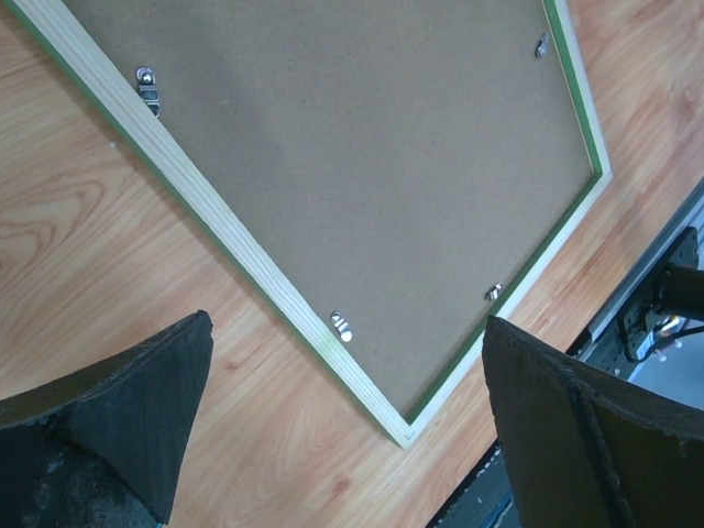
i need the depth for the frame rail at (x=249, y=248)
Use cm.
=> 26.2
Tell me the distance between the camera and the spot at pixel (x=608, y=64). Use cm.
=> 46.4
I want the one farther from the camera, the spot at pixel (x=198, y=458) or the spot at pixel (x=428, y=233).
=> spot at pixel (x=428, y=233)
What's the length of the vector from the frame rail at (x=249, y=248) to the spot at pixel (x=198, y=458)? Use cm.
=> 13.3
